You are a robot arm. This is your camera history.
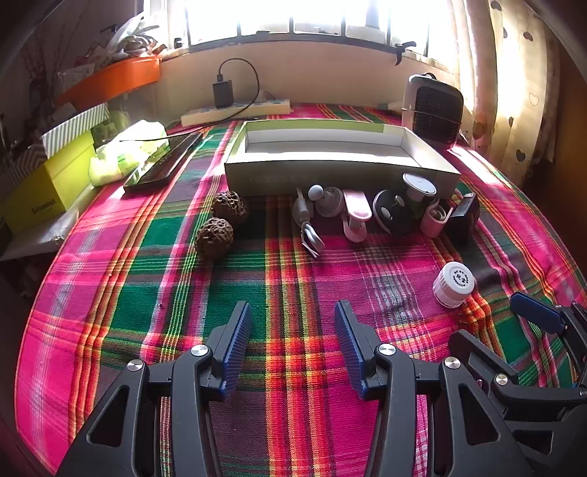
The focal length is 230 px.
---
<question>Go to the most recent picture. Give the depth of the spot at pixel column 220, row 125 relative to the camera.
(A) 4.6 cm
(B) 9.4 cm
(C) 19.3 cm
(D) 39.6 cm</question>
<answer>(D)</answer>
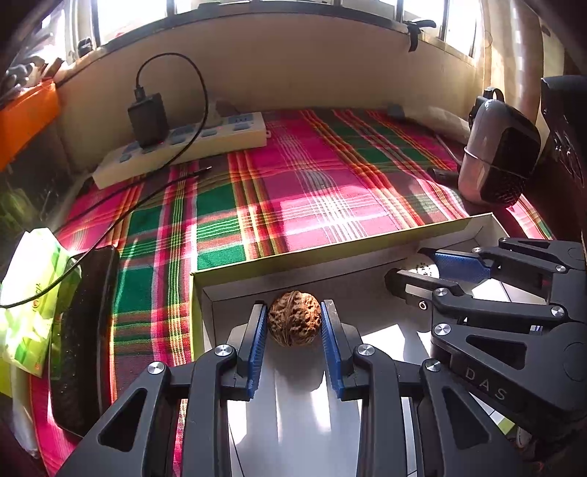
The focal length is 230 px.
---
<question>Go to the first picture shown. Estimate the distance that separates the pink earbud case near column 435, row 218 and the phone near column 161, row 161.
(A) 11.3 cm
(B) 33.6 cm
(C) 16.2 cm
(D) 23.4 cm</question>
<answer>(B)</answer>
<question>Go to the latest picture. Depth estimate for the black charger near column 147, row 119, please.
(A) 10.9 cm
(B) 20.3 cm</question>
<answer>(B)</answer>
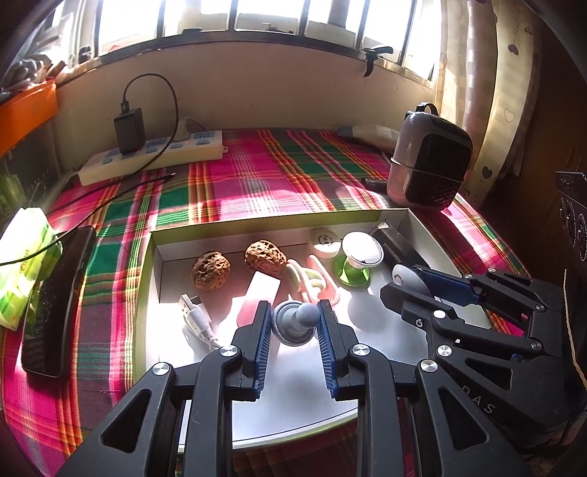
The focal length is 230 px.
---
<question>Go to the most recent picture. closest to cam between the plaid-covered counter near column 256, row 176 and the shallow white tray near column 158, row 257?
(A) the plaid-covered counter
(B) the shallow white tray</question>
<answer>(B)</answer>
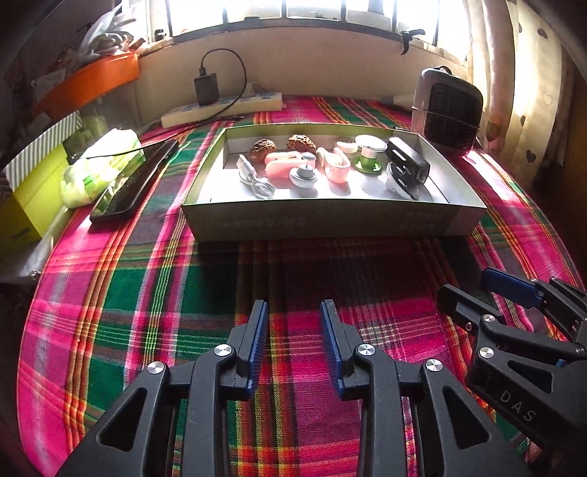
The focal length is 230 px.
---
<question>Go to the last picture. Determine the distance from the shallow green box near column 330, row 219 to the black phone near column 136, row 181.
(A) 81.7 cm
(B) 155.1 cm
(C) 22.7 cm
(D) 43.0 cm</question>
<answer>(C)</answer>
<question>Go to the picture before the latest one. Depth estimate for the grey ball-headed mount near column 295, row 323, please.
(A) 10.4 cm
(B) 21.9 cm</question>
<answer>(A)</answer>
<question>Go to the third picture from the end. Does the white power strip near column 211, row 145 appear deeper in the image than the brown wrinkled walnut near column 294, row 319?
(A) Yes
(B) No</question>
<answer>(A)</answer>
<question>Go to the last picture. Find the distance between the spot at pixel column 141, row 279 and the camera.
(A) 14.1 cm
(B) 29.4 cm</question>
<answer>(A)</answer>
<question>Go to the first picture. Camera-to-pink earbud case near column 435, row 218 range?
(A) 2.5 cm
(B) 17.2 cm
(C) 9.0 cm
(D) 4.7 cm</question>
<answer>(B)</answer>
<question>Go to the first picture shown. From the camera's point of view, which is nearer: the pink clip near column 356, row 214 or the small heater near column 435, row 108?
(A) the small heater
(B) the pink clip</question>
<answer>(B)</answer>
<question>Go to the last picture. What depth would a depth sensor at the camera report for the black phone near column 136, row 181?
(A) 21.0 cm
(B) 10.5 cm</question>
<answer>(A)</answer>
